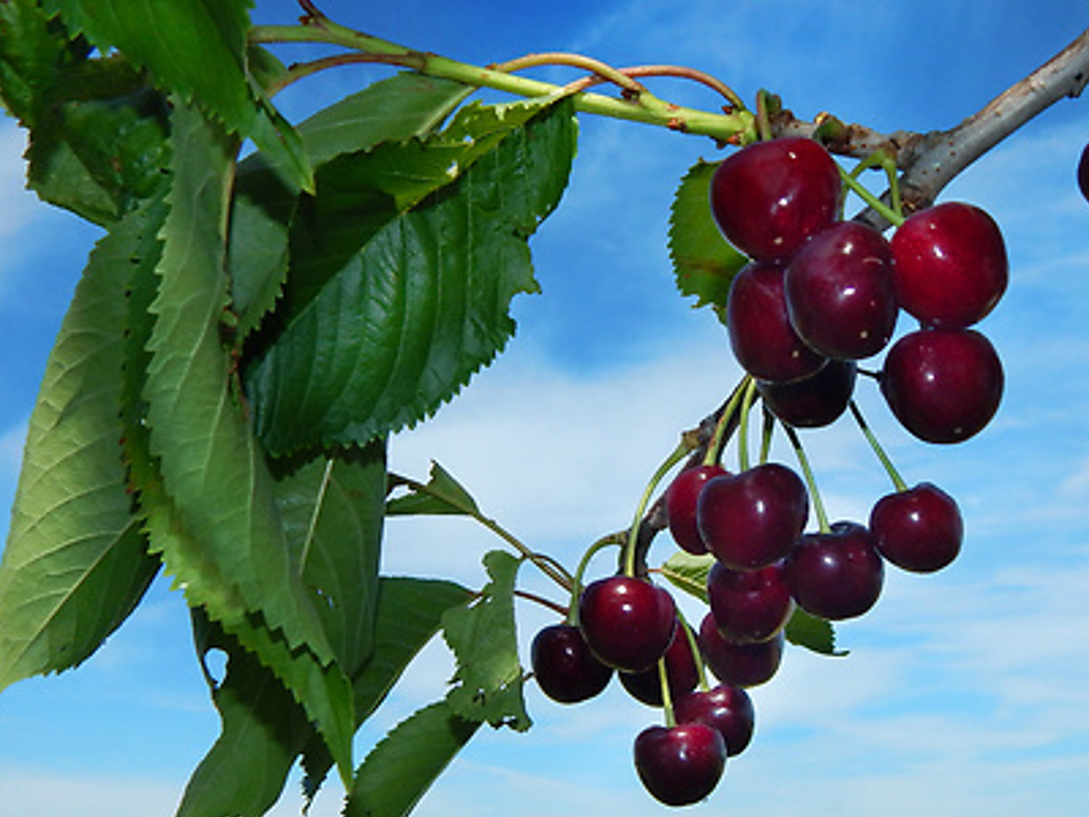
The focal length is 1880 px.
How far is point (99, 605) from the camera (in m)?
0.339
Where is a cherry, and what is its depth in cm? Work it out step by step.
Location: (842, 292)
Edge pixels: (842, 221), (845, 358)
Size in the image = √((845 - 842)² + (358 - 221)²) = 137 px
Actual size ≈ 2.4 cm
Depth = focal length · actual size / size in the image = 1880 · 2.4 / 137 = 32.9 cm
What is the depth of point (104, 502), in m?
0.329
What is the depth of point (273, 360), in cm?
33.9
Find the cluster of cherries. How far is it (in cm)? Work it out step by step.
Location: (766, 505)
Edge pixels: (646, 788), (935, 205)
Size in the image = √((935 - 646)² + (788 - 205)²) = 651 px
Actual size ≈ 13.0 cm
Depth = focal length · actual size / size in the image = 1880 · 13.0 / 651 = 37.5 cm
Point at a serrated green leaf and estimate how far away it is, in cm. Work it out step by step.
Location: (219, 450)
Edge pixels: (175, 113), (344, 777)
Size in the image = √((344 - 175)² + (777 - 113)²) = 685 px
Actual size ≈ 10.6 cm
Depth = focal length · actual size / size in the image = 1880 · 10.6 / 685 = 29.1 cm
